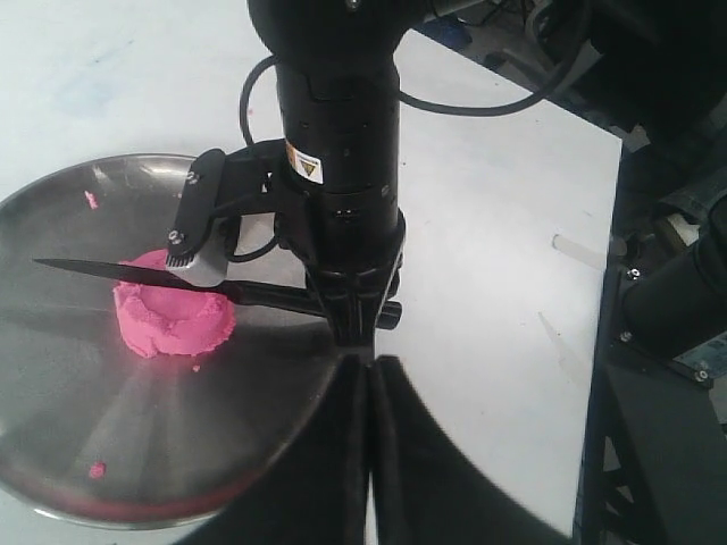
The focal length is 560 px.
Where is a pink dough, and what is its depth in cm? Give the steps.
Position in the image: (172, 321)
Opposite edges: (117, 317), (231, 331)
Apparent size = √((231 − 117)² + (331 − 317)²) = 115 px
True size ≈ 7.0 cm
Distance = focal length × true size ÷ apparent size = 560 × 7.0 ÷ 115 = 34.1 cm
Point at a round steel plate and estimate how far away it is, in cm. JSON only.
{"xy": [68, 444], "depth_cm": 31.5}
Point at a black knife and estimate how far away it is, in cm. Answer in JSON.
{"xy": [103, 271], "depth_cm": 36.1}
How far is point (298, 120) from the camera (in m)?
0.236
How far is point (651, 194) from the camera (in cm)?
152.8
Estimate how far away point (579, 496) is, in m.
0.395
